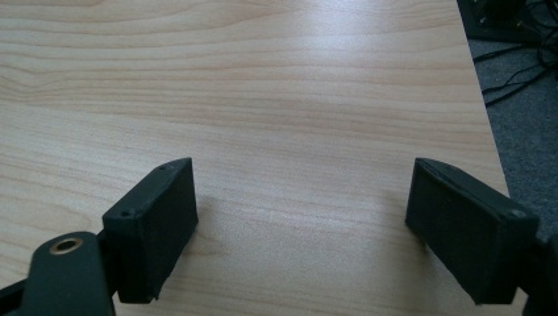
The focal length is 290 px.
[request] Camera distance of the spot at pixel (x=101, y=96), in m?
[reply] About 0.131 metres.
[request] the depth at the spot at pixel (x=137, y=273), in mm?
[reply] About 62 millimetres.
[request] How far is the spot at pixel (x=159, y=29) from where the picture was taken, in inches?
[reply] About 6.0 inches.
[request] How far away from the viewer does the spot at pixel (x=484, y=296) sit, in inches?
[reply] About 2.5 inches.
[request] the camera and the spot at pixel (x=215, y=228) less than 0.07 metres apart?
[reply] No.
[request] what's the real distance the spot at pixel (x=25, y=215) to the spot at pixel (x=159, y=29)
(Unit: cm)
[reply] About 10.6 centimetres.
